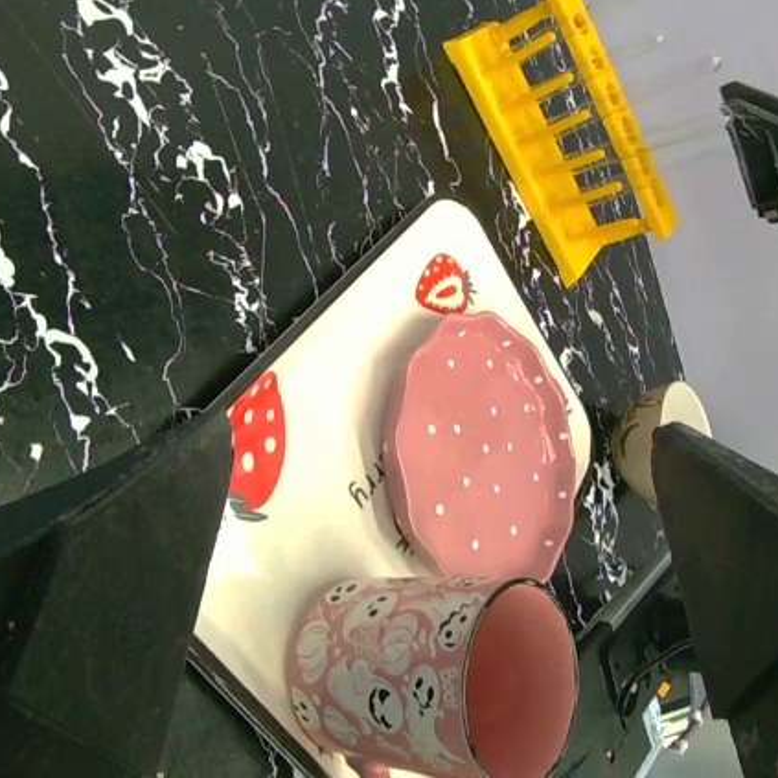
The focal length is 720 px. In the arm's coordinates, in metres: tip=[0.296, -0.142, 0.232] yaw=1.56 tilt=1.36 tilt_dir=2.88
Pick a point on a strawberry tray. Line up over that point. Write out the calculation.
Strawberry tray: at (309, 521)
Spot straight below the gripper: (29, 519)
Offset right in the image ~ 0.138 m
Offset up in the image ~ 0.014 m
Image right, in the arm's axes = (cos(yaw), sin(yaw)) = (cos(1.56), sin(1.56)) = (0.011, 1.000)
Image up, in the arm's axes = (-sin(yaw), cos(yaw)) = (-1.000, 0.011)
Move = offset right * image right + offset up * image up = 0.138 * (0.011, 1.000) + 0.014 * (-1.000, 0.011) = (-0.012, 0.138) m
Target = tip + move = (0.296, -0.142) + (-0.012, 0.138) = (0.284, -0.004) m
Distance to move = sqrt((-0.012)**2 + 0.138**2) = 0.139 m
Lined up to begin with (within 0.02 m)? 0.139 >= 0.02, so no
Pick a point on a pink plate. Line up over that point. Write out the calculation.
Pink plate: at (480, 466)
Spot straight below the gripper: (29, 519)
Offset right in the image ~ 0.271 m
Offset up in the image ~ 0.066 m
Image right, in the arm's axes = (cos(yaw), sin(yaw)) = (cos(1.56), sin(1.56)) = (0.011, 1.000)
Image up, in the arm's axes = (-sin(yaw), cos(yaw)) = (-1.000, 0.011)
Move = offset right * image right + offset up * image up = 0.271 * (0.011, 1.000) + 0.066 * (-1.000, 0.011) = (-0.063, 0.272) m
Target = tip + move = (0.296, -0.142) + (-0.063, 0.272) = (0.233, 0.130) m
Distance to move = sqrt((-0.063)**2 + 0.272**2) = 0.279 m
Lined up to begin with (within 0.02 m)? 0.279 >= 0.02, so no
